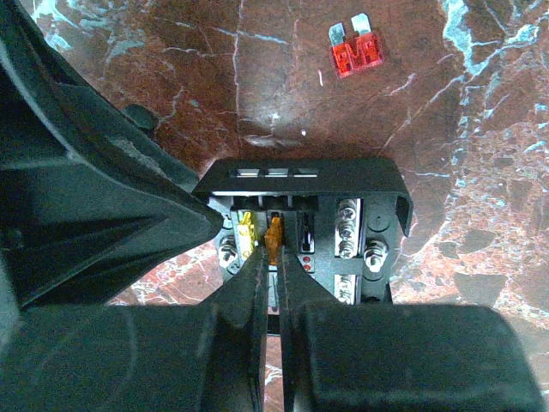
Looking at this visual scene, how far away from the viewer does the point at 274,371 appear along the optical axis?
0.802 ft

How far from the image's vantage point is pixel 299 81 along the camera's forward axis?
135 millimetres

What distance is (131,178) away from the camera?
0.284 feet

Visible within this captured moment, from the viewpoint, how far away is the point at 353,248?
0.15m

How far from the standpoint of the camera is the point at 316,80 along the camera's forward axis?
13.4 cm

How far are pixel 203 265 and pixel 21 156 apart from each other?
0.464ft

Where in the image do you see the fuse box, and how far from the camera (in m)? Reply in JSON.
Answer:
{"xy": [309, 182], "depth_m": 0.132}

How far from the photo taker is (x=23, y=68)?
0.05m

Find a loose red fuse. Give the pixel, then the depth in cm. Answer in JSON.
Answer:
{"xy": [357, 53], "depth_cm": 12.4}

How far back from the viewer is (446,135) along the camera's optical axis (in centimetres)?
13.8

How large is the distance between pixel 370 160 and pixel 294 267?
61mm

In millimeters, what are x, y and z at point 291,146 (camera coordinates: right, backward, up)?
(6, -150, 28)

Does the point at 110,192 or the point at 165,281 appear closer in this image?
the point at 110,192

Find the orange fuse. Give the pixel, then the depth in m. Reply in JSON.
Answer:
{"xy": [274, 232], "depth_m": 0.140}

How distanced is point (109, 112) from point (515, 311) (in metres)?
0.22

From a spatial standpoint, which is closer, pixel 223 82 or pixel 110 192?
pixel 110 192

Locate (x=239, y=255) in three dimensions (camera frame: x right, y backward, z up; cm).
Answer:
(-1.7, -15.6, -2.1)

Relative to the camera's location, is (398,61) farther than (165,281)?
No

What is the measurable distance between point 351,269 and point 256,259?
0.169 feet

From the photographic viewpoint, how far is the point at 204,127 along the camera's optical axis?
151 mm
